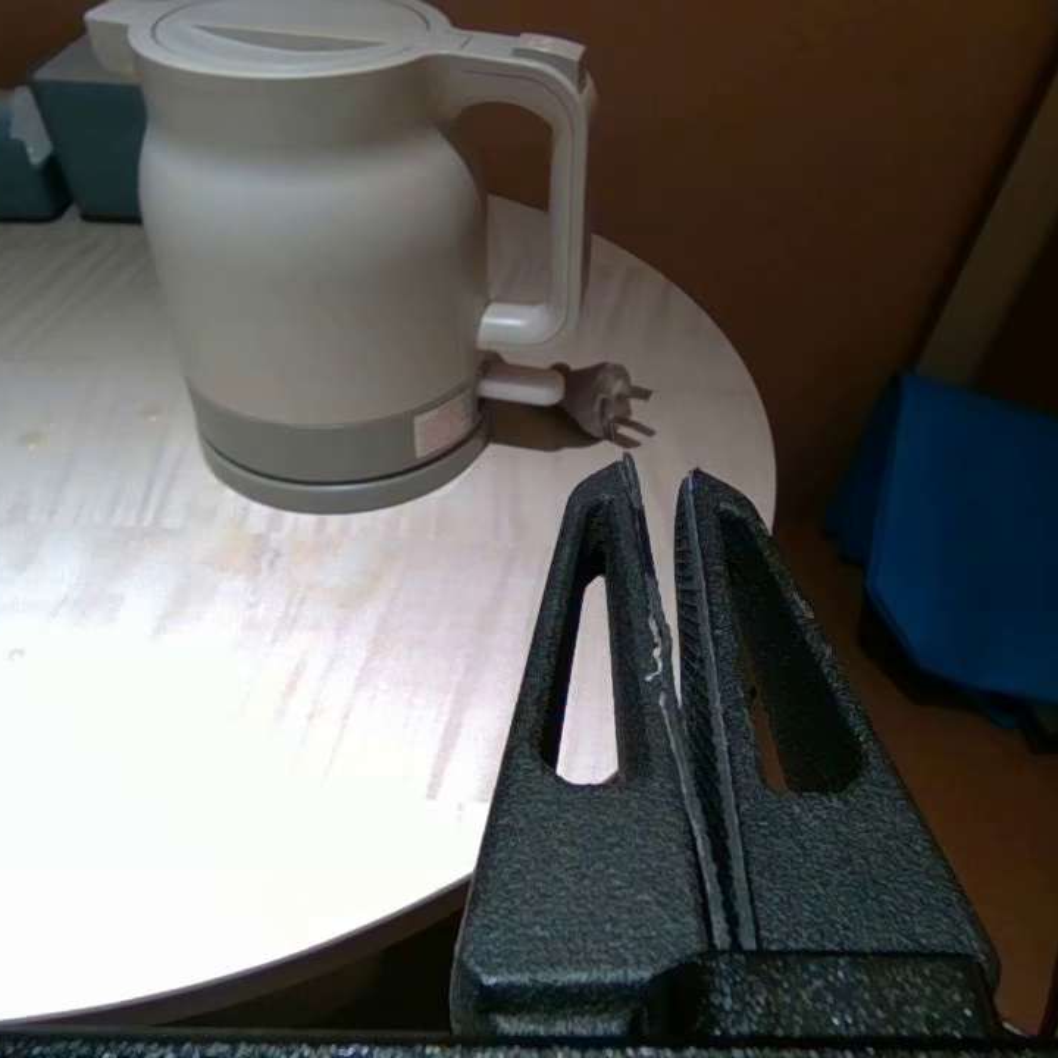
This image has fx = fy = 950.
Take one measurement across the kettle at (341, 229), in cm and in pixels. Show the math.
Actual span ≈ 17.6 cm
Opposite edges: (159, 277), (587, 165)
Span in pixels = sqrt((587 - 159)^2 + (277 - 165)^2) = 442 px
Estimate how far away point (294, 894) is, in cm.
29.9
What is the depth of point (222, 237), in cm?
34.6
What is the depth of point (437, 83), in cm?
33.2
